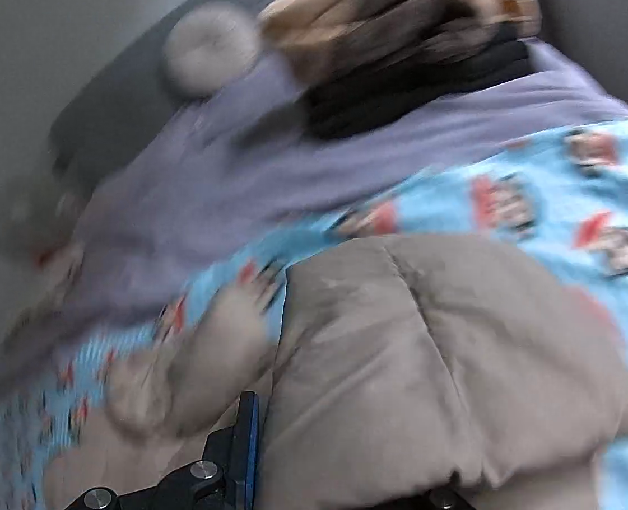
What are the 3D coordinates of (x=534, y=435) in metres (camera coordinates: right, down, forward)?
(0.057, 0.041, 0.064)

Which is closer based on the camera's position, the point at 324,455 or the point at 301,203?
the point at 324,455

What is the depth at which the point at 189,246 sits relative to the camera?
0.541 meters

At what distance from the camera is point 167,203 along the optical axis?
739 millimetres

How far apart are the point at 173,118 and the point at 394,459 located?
4.990ft

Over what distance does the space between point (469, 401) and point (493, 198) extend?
0.292 m

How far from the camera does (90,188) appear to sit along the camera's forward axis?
4.902ft

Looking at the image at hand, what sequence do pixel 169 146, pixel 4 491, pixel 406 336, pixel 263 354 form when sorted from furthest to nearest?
1. pixel 169 146
2. pixel 4 491
3. pixel 263 354
4. pixel 406 336

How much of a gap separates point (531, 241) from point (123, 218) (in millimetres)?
954

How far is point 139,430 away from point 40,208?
2049mm

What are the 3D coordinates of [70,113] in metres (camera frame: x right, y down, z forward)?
(-1.171, -0.788, 1.312)

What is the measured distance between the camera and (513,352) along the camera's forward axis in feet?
0.267

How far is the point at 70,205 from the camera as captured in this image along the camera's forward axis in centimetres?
141.7

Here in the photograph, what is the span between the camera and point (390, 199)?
14.11 inches

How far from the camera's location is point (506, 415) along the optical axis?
6.9 cm

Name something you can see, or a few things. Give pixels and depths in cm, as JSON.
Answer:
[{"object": "grey round cushion", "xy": [208, 50], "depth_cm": 111.0}]

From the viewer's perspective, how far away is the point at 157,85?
50.26 inches

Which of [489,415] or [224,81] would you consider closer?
[489,415]
